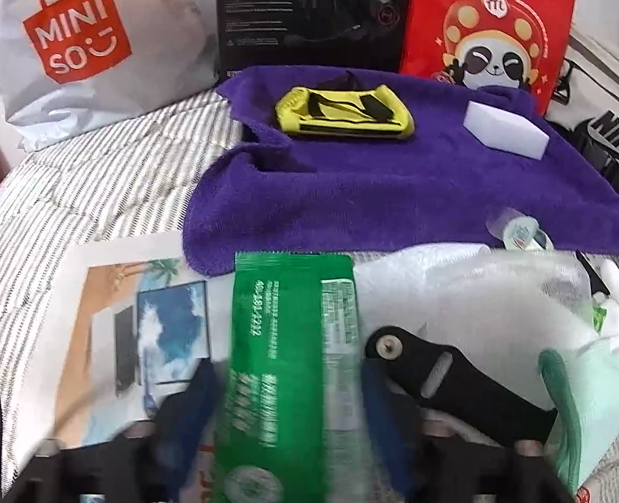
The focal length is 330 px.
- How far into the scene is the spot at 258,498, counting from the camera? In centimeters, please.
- 8.0 centimeters.
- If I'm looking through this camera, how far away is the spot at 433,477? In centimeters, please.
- Somewhere near 5.8 centimeters.
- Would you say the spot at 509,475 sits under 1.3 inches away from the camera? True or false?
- False.
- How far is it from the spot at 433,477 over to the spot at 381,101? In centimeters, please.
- Approximately 26.4 centimeters.
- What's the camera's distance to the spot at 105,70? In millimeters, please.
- It's 220 millimeters away.
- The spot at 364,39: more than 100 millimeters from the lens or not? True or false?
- True.
